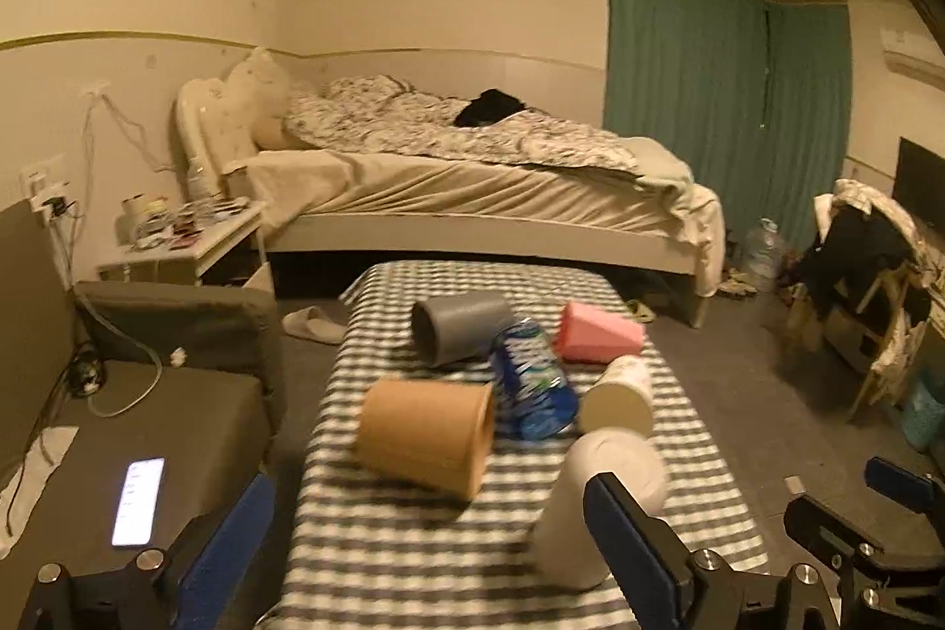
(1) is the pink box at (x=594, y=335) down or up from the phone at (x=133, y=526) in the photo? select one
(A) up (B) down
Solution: (A) up
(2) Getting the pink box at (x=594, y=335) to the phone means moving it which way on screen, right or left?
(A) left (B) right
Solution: (A) left
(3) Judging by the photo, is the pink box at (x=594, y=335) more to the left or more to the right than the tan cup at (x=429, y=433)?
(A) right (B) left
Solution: (A) right
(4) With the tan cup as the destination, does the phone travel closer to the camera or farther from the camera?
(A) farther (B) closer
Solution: (B) closer
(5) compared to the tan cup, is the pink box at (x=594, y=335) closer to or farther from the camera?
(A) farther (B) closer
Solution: (A) farther
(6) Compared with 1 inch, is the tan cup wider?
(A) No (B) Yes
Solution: (B) Yes
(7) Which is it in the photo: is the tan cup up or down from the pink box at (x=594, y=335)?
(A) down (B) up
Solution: (A) down
